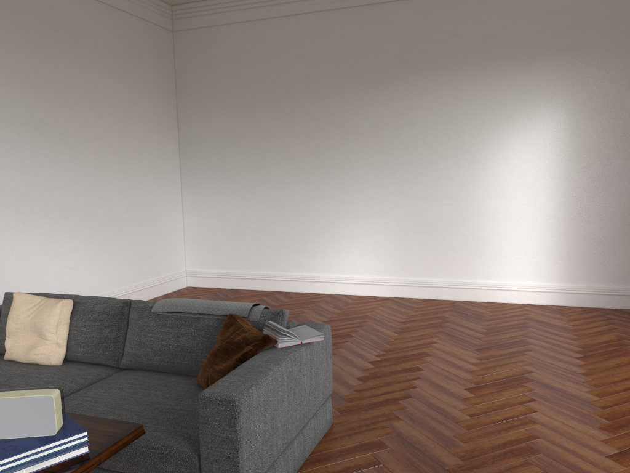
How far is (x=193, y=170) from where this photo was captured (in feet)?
25.8

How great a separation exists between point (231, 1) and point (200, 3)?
48 cm

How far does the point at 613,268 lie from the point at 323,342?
14.5ft

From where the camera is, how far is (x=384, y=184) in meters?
6.94

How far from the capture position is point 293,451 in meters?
2.85

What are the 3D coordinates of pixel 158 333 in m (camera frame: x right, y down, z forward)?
(-0.98, 0.53, 3.40)

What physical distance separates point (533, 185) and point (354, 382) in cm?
359

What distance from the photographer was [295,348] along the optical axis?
9.54 ft

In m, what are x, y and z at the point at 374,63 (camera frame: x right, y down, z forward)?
(0.74, -2.30, 6.79)

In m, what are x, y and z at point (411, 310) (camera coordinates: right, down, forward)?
(1.13, 0.72, 6.35)

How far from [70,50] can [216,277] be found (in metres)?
3.47

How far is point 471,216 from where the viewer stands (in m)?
6.62

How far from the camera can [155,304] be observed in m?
3.48

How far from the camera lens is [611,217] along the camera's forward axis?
6099 millimetres

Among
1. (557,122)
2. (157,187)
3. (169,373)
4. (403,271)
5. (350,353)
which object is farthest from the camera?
(157,187)

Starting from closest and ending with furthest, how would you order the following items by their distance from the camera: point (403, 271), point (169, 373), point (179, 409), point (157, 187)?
point (179, 409)
point (169, 373)
point (403, 271)
point (157, 187)

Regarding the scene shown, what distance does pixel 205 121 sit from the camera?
303 inches

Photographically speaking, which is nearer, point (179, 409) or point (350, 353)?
point (179, 409)

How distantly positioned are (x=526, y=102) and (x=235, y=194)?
393 centimetres

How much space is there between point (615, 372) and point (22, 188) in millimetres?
5580

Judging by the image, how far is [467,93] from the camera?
6.46 metres

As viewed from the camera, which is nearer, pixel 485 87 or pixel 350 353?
pixel 350 353

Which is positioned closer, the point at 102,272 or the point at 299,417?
the point at 299,417
